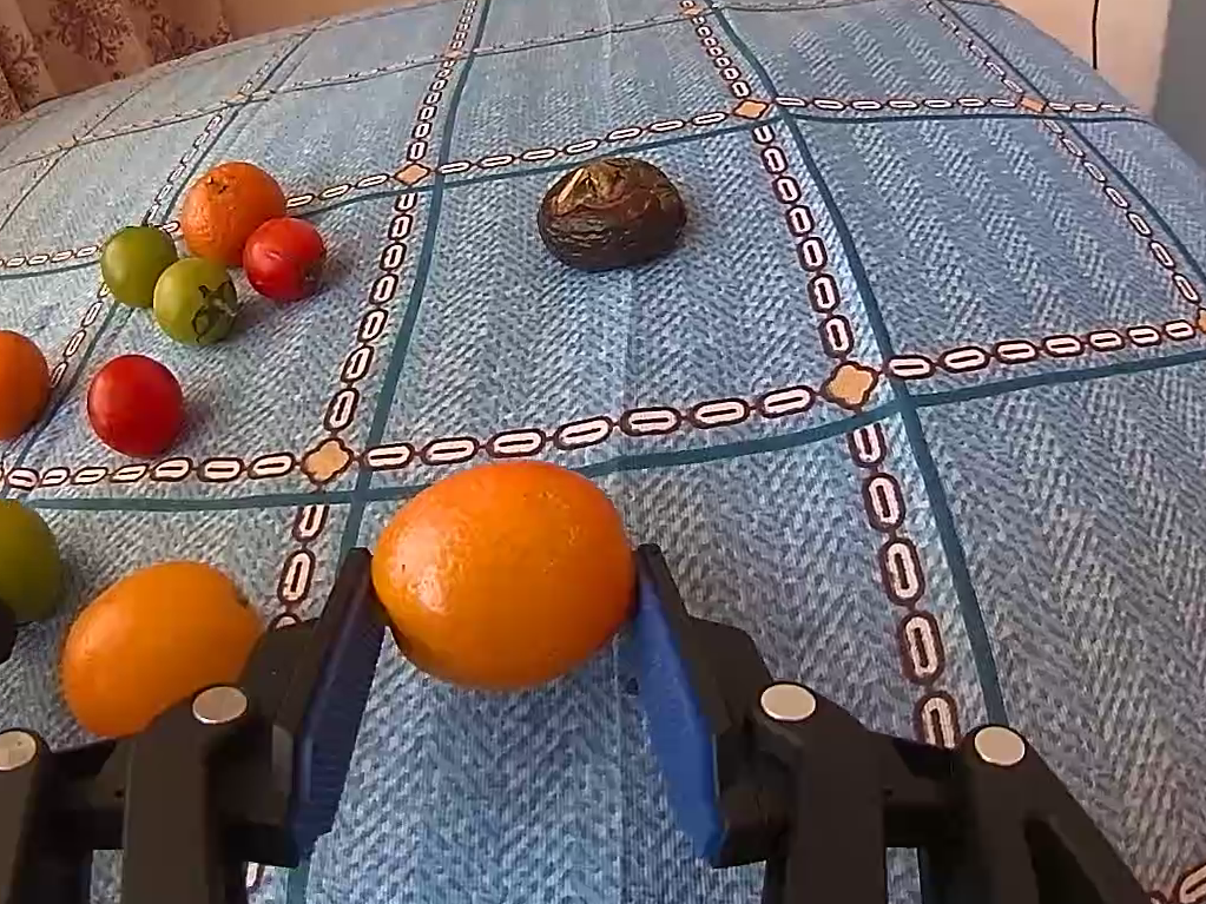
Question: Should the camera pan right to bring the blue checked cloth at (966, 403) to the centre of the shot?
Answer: Yes

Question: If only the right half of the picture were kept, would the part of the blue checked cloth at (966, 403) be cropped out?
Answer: No

